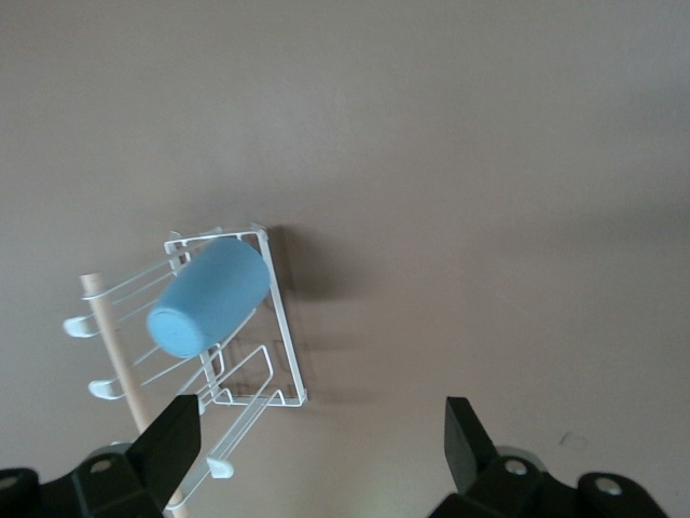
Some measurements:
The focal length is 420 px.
Input: Point x=32, y=253 farther than the cup holder at x=284, y=324 by? Answer in m.
Output: Roughly 0.096 m.
Input: For this image, determine the depth of point x=504, y=479. Answer in m.
Output: Maybe 0.100 m.
Input: Nearer to camera: point x=653, y=220, or point x=147, y=439?
Output: The closer one is point x=147, y=439.
Input: From the camera, how far is point x=608, y=370? Answer in m.
Output: Close to 0.410 m.
Input: camera distance: point x=23, y=54 less than point x=417, y=222? (Y/N)
Output: N
